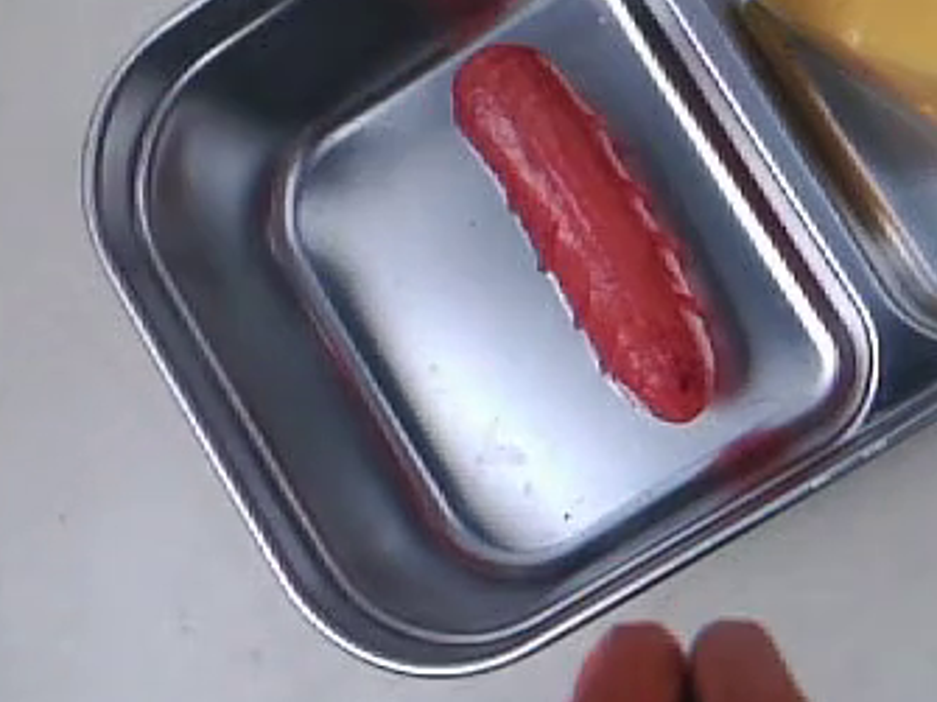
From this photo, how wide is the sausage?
2.8 centimeters.

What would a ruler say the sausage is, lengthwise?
9.6 centimeters.

